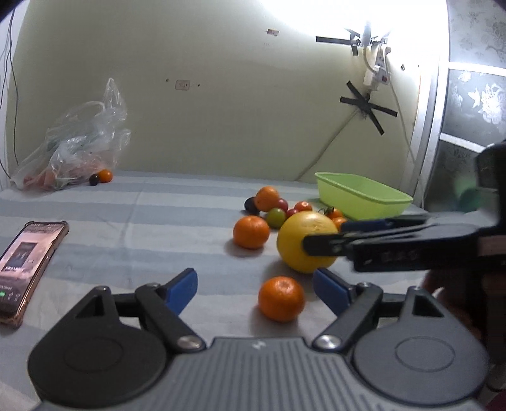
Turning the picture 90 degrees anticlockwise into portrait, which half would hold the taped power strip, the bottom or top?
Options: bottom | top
top
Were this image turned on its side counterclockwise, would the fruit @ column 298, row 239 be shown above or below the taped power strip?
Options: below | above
below
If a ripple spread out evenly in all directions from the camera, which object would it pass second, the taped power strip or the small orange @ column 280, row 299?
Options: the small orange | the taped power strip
the taped power strip
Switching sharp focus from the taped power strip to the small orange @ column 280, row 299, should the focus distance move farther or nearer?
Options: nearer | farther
nearer
